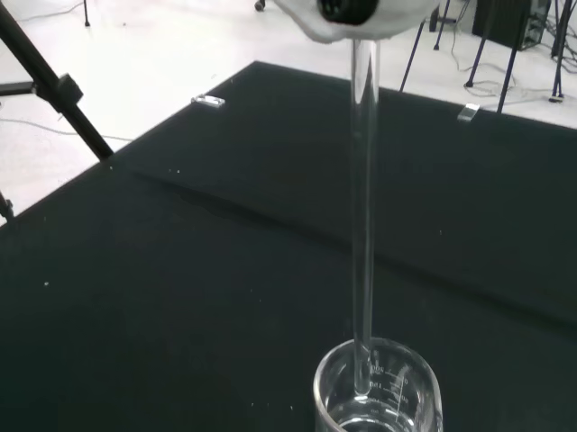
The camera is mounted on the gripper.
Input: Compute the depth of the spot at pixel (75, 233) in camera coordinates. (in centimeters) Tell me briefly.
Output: The depth of the spot at pixel (75, 233) is 55.1 centimeters.
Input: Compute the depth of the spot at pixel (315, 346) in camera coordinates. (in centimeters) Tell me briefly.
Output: The depth of the spot at pixel (315, 346) is 43.7 centimeters.
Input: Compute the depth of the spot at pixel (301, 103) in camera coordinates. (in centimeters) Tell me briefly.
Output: The depth of the spot at pixel (301, 103) is 75.8 centimeters.
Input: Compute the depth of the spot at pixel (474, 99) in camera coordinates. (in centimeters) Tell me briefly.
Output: The depth of the spot at pixel (474, 99) is 231.2 centimeters.
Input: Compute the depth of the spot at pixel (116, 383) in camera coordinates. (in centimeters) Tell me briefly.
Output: The depth of the spot at pixel (116, 383) is 41.6 centimeters.
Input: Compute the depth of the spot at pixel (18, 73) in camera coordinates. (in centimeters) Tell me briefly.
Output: The depth of the spot at pixel (18, 73) is 260.6 centimeters.
